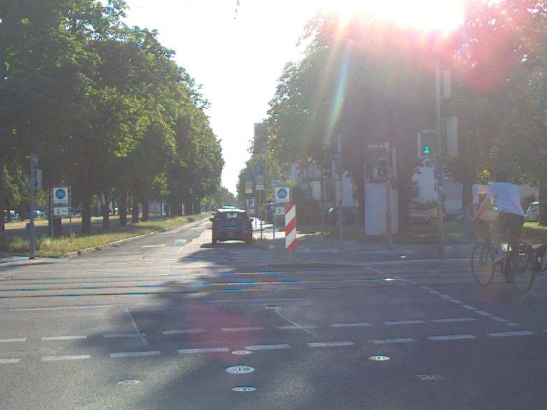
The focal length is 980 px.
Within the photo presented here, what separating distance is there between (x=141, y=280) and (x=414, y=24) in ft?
55.6

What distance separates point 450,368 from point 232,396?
2276 mm

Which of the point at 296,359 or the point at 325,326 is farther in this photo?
the point at 325,326

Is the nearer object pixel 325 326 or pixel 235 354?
pixel 235 354

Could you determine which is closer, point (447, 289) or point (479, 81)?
point (447, 289)

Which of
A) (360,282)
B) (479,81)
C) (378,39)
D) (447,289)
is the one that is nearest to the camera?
(447,289)

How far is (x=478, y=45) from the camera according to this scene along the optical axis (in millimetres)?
31918

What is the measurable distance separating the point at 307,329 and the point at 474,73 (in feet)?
79.4

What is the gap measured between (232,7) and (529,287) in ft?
28.4

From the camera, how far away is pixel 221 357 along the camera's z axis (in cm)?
983

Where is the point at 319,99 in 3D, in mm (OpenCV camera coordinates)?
(1985, -4384, 42921)

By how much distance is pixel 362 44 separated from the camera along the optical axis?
42.2 metres

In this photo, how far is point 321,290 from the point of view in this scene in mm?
16097

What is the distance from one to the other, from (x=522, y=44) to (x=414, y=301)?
18808mm

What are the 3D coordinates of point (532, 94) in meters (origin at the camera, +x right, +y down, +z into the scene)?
(8.60, -3.49, 32.70)

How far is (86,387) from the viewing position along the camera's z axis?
8586mm

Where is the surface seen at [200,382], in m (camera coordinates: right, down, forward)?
(-0.64, 1.48, 8.61)

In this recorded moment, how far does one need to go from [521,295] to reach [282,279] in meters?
5.00

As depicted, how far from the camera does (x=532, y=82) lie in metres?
34.5

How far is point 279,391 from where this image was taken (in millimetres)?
8192

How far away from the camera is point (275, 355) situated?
388 inches

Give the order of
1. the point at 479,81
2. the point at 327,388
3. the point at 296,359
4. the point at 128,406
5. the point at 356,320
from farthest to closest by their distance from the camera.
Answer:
the point at 479,81, the point at 356,320, the point at 296,359, the point at 327,388, the point at 128,406

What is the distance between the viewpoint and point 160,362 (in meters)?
9.68
